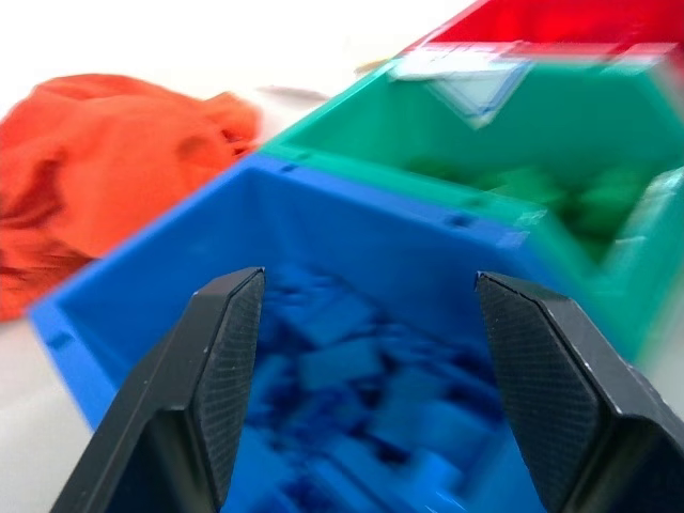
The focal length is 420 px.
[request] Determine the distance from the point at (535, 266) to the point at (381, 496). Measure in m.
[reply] Roughly 0.09 metres in a straight line.
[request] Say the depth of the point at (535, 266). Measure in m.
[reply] The point at (535, 266) sits about 0.13 metres away.
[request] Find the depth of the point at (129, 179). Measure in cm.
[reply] Roughly 27 centimetres.
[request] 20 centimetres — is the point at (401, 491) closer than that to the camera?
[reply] yep
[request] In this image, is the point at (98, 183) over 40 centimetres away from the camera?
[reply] nope
